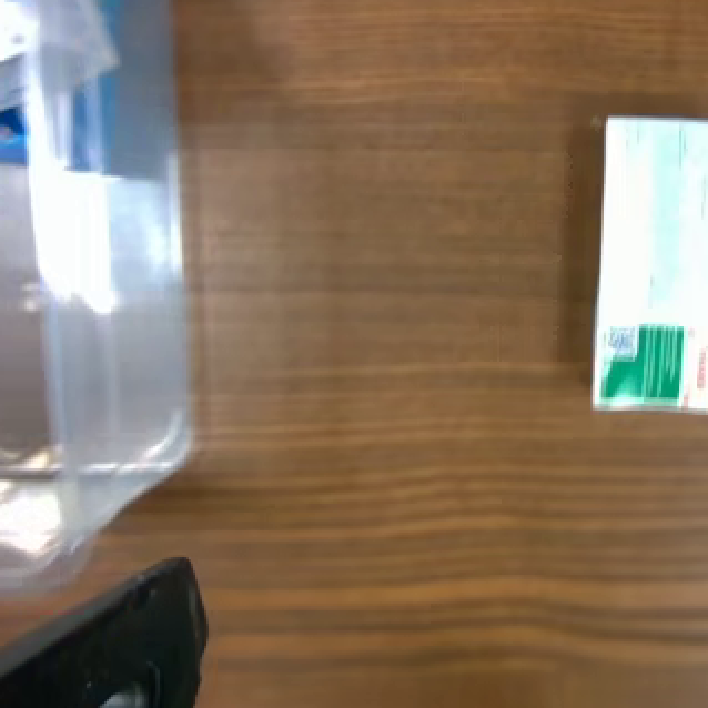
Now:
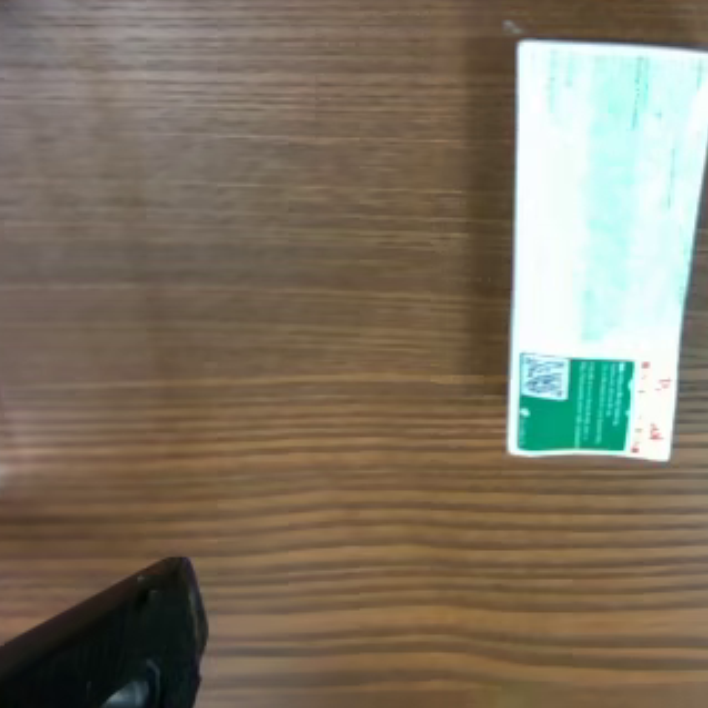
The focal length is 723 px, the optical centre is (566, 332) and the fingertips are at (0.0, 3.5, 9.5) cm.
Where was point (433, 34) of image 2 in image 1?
[546, 126]
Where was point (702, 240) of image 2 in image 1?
out of view
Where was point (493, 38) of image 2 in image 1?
[583, 129]
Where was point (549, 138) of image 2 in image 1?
[626, 175]
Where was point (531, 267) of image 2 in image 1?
[613, 260]
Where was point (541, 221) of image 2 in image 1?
[620, 229]
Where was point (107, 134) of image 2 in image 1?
[328, 191]
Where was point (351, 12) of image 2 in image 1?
[495, 113]
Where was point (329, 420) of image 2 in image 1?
[451, 402]
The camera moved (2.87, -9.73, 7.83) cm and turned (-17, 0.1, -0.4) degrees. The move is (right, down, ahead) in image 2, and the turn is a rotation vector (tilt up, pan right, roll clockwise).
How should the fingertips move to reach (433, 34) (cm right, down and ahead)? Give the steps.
In image 1: (546, 126)
Lens distortion: small
Corrected for the turn = (546, 126) rotated by (17, -0.1, 0.4) degrees = (544, -136)
Parallax in y = -136 - 34 = -170 px
Pixels from centre = -136 - 332 = -468 px
Depth = (focal length × move down - pixels from centre × move ahead) / parallax = (723 × (-9.73) - (-468) × 7.83) / (-170) = (-7034.79 - (-3664.44)) / (-170) = -3370.35 / (-170) = 19.8 cm
Right of the camera = (x - centre x) × depth / focal length = (433 - 566) × 19.8 / 723 = -3.6 cm
Down from the camera = (y - centre y) × depth / focal length = (34 - 332) × 19.8 / 723 = -8.2 cm
Offset = (right, down, depth) - fingertips = (-3.6, -8.2, 19.8) - (0.0, 3.5, 9.5) = (-3.6, -11.7, 10.3) cm
Between the fingers? no
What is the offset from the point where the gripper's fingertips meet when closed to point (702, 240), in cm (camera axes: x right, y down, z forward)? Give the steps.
In image 1: out of view, so can't triangulate
Depth ≈ 22.5 cm
Right of the camera = (x - centre x) × depth / focal length = (702 - 566) × 22.5 / 723 = 4.2 cm
Down from the camera = (y - centre y) × depth / focal length = (240 - 332) × 22.5 / 723 = -2.9 cm
Offset = (right, down, depth) - fingertips = (4.2, -2.9, 22.5) - (0.0, 3.5, 9.5) = (4.2, -6.4, 13.0) cm
Between the fingers? no
